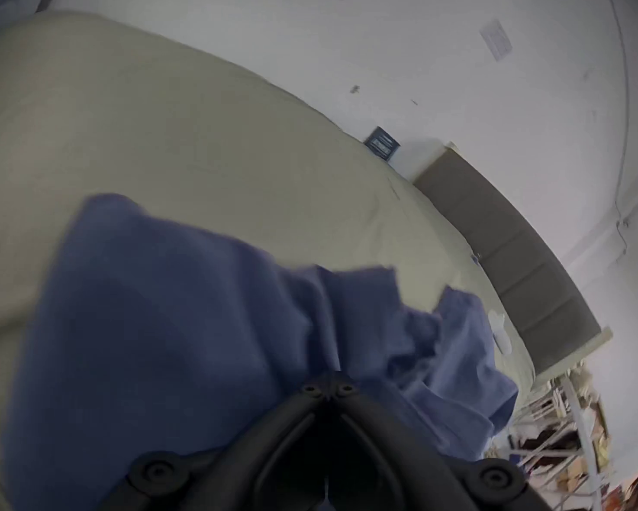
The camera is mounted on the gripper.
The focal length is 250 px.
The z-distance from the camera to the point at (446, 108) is 1028 mm.
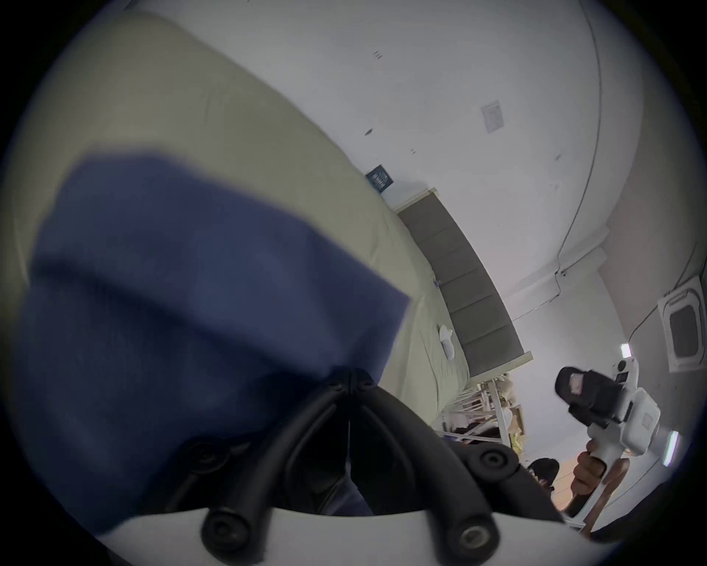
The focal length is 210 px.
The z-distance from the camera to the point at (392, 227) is 811 mm.
